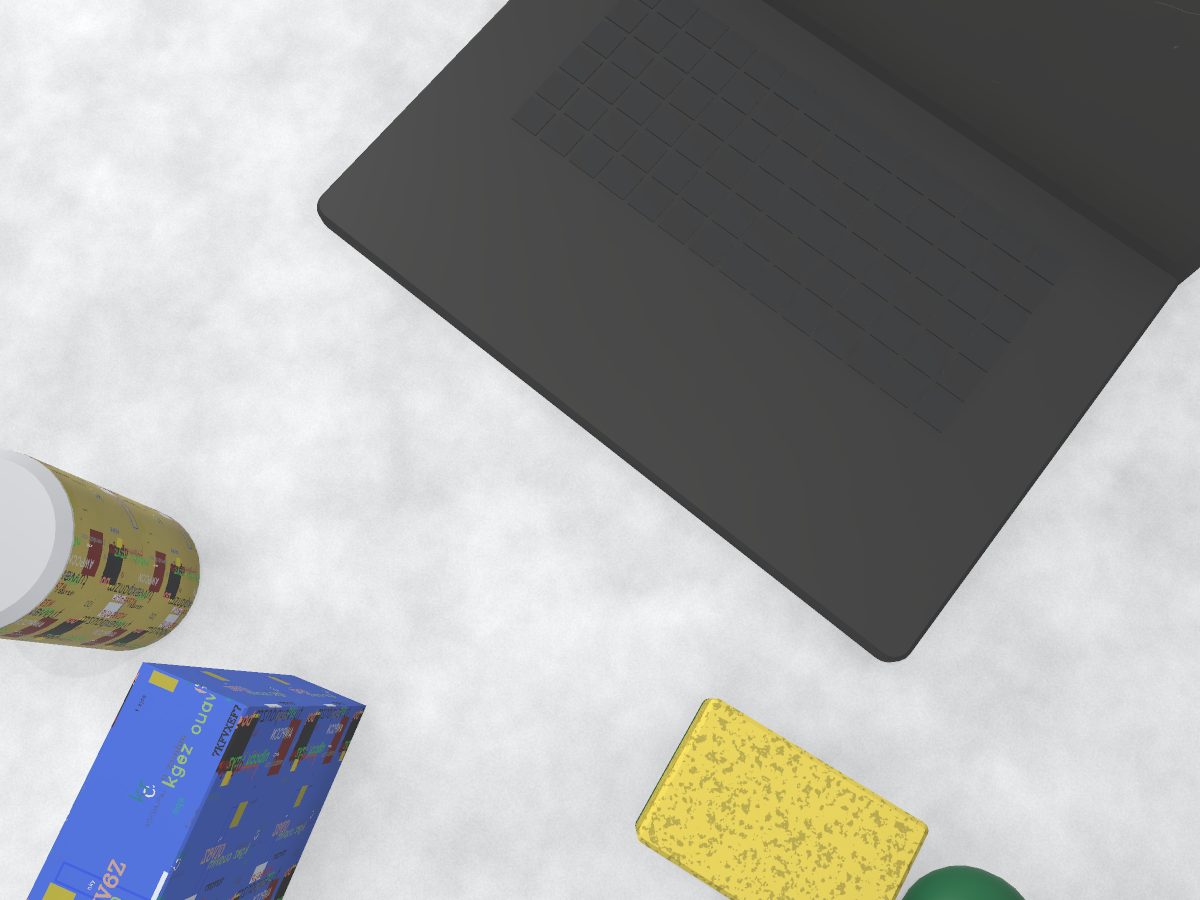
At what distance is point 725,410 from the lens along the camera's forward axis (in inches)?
18.72

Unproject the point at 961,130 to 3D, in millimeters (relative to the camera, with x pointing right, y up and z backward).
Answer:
(181, 160, -507)

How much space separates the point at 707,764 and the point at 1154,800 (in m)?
0.20

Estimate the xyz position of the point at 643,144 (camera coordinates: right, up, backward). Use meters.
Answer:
(0.022, 0.154, -0.509)

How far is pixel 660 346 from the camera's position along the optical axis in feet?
1.59

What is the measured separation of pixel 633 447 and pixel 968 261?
0.19 m

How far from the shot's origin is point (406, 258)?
0.50 metres

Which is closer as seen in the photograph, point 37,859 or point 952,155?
point 37,859

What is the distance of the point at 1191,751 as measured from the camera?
0.45 m

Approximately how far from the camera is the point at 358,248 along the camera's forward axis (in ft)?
1.64

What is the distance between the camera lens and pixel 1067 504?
18.70 inches

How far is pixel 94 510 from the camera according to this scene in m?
0.38

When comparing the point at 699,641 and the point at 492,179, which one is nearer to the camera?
the point at 699,641

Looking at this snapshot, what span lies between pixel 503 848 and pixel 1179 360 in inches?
15.47

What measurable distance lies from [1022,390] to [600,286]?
0.675ft

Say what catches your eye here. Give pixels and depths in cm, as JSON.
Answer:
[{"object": "laptop", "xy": [806, 253], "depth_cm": 49.3}]

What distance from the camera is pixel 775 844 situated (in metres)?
0.41
